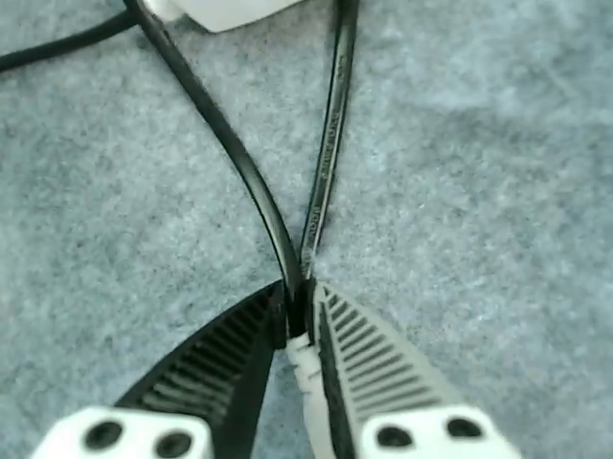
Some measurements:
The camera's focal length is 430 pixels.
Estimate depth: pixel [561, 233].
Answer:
117 millimetres
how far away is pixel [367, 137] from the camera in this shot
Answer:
121 millimetres
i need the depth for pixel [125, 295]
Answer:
142 millimetres
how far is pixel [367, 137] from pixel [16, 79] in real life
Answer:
110 millimetres
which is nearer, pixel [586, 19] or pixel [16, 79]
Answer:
pixel [586, 19]
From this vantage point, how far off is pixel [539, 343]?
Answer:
122 millimetres
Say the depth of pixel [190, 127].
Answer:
131 millimetres
